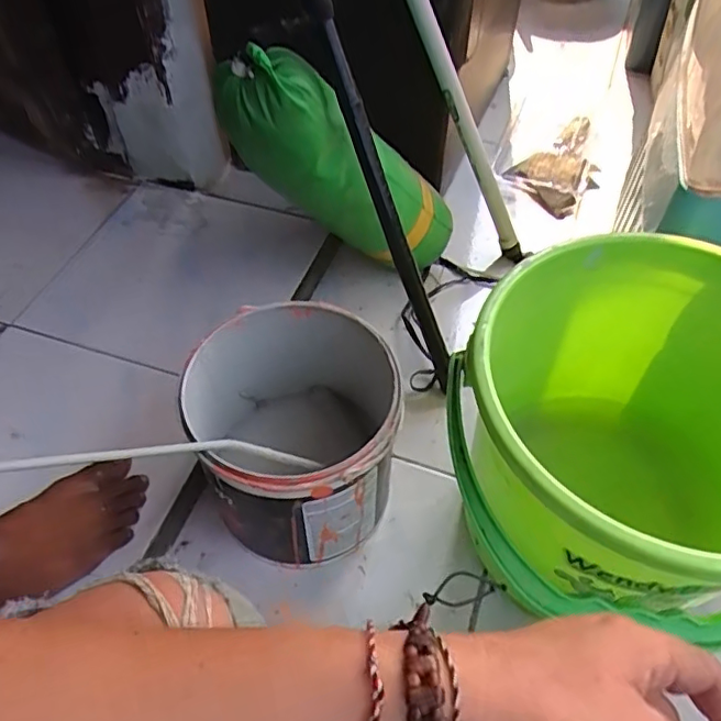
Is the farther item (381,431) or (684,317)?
(684,317)

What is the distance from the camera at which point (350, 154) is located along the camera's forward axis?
667 millimetres

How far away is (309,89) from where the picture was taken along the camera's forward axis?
2.016 feet

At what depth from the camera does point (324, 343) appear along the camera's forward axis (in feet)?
2.01

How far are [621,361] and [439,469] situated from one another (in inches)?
8.48

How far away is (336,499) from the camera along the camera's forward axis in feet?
1.67

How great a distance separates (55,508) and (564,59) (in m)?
1.37

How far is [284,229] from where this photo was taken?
0.88 meters

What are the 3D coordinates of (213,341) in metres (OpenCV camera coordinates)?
(-0.132, -0.017, 0.568)

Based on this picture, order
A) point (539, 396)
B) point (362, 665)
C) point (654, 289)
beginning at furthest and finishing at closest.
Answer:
point (539, 396), point (654, 289), point (362, 665)

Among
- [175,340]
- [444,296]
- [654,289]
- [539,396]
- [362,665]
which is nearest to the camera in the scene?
[362,665]

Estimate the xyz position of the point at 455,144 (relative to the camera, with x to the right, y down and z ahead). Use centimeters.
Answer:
(14.5, -32.9, 96.2)

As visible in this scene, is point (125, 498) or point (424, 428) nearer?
point (125, 498)

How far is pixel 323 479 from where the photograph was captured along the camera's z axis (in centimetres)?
46.9

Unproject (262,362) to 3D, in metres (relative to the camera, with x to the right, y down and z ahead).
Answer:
(-0.097, 0.002, 0.621)

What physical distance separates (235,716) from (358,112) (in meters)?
0.57

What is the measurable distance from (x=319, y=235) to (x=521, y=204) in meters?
0.34

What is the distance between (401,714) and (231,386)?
18.26 inches

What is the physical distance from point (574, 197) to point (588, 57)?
1.997ft

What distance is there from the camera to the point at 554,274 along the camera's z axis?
523 mm

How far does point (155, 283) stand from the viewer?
94.1cm

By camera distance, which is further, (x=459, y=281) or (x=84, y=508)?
(x=459, y=281)

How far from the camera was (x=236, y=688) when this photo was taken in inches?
8.05
